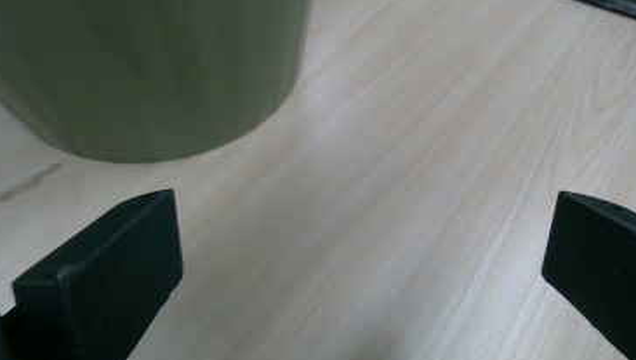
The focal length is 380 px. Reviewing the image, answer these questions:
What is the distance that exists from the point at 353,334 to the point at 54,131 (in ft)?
0.507

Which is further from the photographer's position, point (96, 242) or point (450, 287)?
point (450, 287)

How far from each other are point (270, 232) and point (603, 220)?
0.127 metres

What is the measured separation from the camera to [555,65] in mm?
250

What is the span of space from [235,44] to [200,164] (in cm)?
6.5

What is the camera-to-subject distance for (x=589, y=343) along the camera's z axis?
0.510 feet

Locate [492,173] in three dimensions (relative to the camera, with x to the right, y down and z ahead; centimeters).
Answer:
(9.3, -0.4, 19.8)

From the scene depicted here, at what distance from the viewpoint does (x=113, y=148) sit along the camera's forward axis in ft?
0.567

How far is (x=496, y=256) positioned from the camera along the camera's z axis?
0.173 m

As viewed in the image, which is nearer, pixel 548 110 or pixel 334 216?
pixel 334 216

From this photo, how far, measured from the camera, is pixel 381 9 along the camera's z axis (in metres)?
0.267

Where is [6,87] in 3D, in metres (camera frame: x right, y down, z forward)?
(-0.118, -0.035, 0.145)

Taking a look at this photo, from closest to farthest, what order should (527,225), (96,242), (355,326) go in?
1. (96,242)
2. (355,326)
3. (527,225)

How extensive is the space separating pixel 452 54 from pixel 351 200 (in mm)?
135

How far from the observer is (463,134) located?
210 millimetres

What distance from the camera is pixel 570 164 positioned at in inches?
8.10

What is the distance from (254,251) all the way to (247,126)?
2.57 inches

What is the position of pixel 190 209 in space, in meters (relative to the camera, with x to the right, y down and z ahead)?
(-0.058, 0.013, 0.174)

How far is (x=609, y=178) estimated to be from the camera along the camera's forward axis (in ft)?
0.664

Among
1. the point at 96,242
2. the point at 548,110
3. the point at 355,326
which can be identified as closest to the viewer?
the point at 96,242

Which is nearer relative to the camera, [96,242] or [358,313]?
[96,242]

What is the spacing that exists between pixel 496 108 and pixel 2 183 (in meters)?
0.259

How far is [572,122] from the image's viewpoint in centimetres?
22.2
